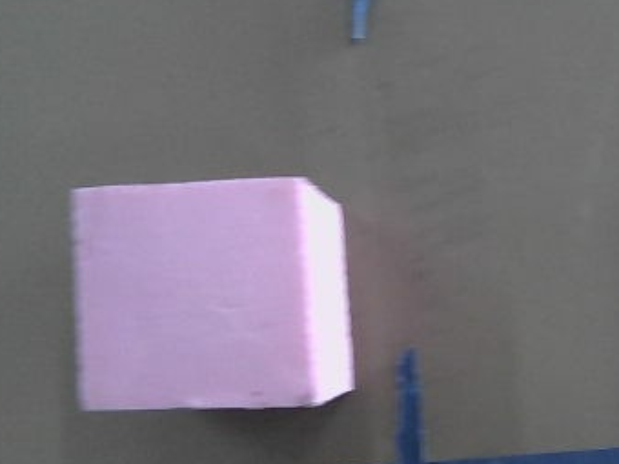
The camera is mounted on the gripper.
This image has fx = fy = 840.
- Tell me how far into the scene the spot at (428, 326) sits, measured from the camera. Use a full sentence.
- In camera coordinates, the spot at (428, 326) has a depth of 10.6 inches.
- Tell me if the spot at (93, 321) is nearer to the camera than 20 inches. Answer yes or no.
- yes
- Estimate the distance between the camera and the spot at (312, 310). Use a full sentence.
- The camera sees the spot at (312, 310) at a depth of 8.6 inches.
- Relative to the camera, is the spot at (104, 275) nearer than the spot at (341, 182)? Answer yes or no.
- yes
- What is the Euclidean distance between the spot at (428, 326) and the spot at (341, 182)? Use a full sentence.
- Going straight from the spot at (428, 326) to the spot at (341, 182) covers 2.2 inches.
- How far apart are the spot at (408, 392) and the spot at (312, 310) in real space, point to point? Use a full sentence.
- The distance of the spot at (408, 392) from the spot at (312, 310) is about 2.5 inches.
